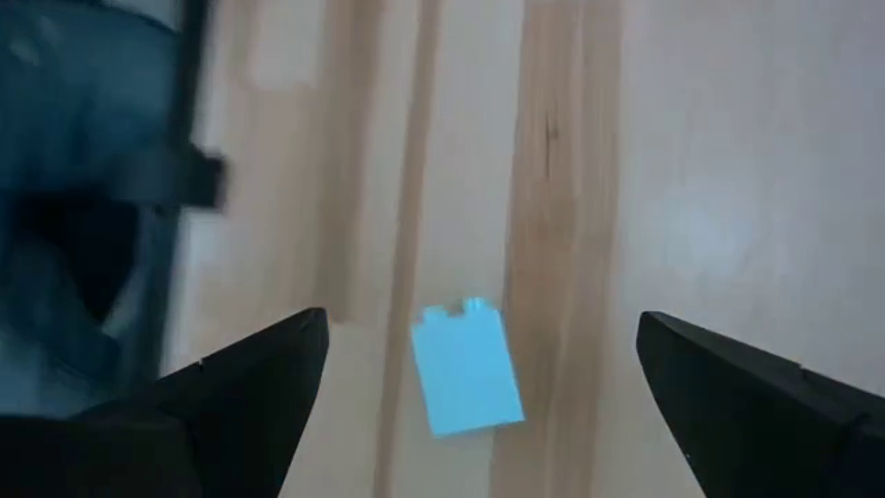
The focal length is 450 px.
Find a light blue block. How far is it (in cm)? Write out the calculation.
Pixel: (468, 367)
Opposite edges: (419, 377), (509, 356)
Apparent span = sqrt((509 - 419)^2 + (377 - 356)^2) = 92 px
True span: about 3.2 cm
Distance from the camera = focal length * true span / apparent span = 450 * 3.2 / 92 = 15.7 cm
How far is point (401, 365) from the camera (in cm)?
17.7
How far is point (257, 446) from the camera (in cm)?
7.6
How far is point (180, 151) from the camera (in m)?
0.20
